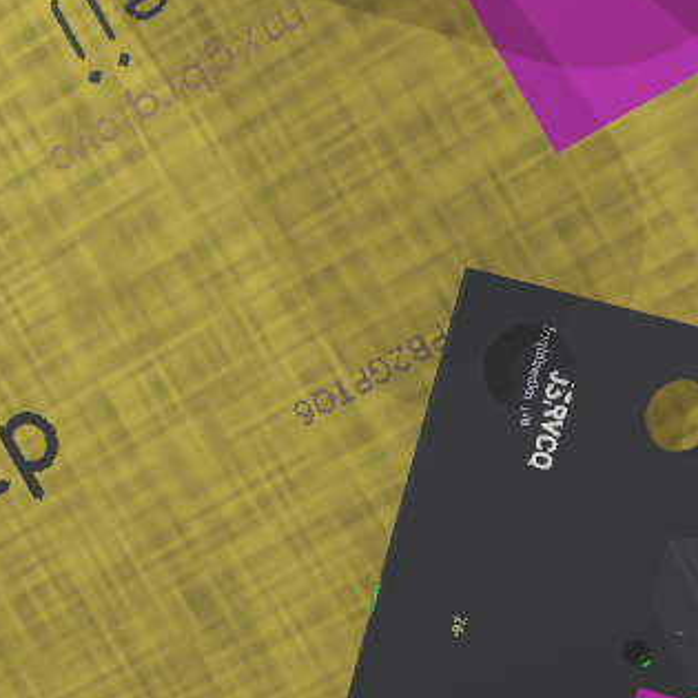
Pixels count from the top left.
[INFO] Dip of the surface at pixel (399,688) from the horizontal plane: 0 deg
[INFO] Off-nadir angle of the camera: 4 deg
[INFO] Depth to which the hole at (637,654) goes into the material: 0.5 cm
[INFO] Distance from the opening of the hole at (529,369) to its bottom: 0.6 cm
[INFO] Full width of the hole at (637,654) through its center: 0.8 cm
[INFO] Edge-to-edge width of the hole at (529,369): 2.6 cm
